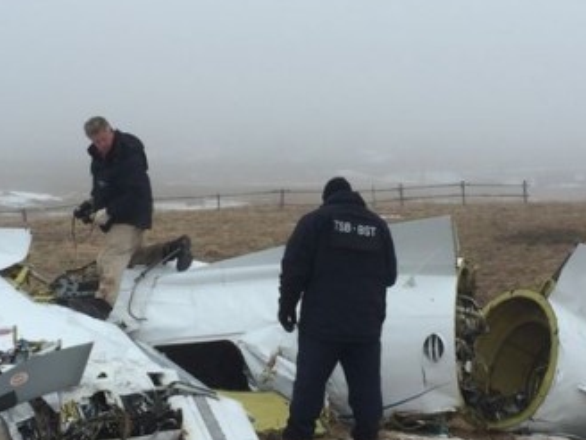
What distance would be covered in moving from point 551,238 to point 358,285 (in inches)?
571

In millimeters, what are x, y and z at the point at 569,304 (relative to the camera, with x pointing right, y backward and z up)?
(2454, -7800, -756)

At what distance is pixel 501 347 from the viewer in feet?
27.9

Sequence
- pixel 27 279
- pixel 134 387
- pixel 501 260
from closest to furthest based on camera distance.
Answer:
pixel 134 387, pixel 27 279, pixel 501 260

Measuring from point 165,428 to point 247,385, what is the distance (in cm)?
241

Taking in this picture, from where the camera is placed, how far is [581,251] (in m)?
7.95

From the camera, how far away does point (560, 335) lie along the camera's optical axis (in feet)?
24.7

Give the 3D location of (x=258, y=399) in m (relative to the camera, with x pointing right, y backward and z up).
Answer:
(-0.29, -7.31, -1.49)

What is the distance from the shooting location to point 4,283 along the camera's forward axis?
7757mm

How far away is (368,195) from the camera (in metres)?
41.8

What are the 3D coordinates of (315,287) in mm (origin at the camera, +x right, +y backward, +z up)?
(164, -6423, -490)

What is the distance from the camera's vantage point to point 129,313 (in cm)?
834

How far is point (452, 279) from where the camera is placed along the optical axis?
25.1ft

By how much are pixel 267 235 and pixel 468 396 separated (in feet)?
47.1

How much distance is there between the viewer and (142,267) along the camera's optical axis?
873 cm

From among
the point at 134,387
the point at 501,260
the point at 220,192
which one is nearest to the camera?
the point at 134,387

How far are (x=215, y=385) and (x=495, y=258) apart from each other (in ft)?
37.8

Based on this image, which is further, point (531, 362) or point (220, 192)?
point (220, 192)

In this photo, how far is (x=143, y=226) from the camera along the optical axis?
8.42 metres

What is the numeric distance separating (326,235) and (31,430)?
2.46 metres

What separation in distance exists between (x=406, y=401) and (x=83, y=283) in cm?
349

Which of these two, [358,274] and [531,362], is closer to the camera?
[358,274]

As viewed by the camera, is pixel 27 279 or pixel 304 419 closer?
pixel 304 419
